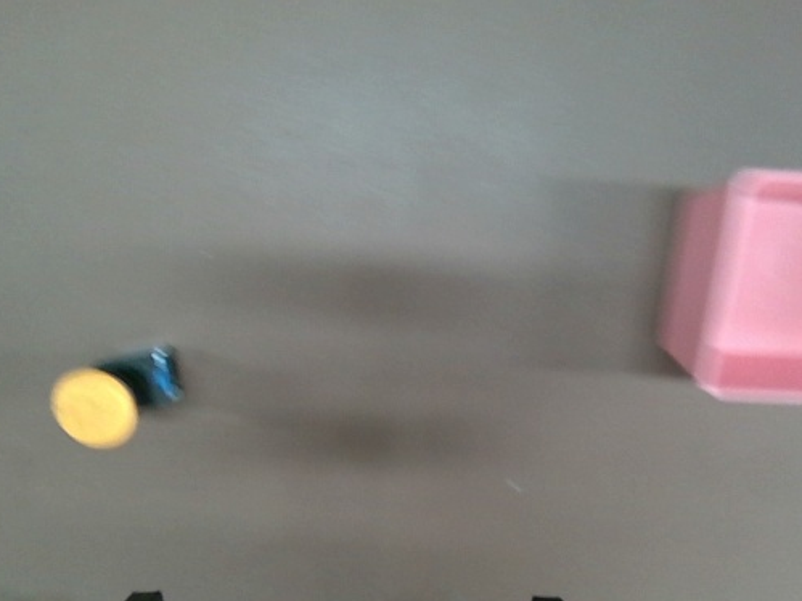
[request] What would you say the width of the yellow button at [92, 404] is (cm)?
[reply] about 4.0 cm
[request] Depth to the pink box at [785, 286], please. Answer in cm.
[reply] about 36.9 cm
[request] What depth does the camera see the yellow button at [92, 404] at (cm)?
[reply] about 30.1 cm
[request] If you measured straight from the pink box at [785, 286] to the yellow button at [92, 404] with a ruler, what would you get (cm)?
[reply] about 39.3 cm
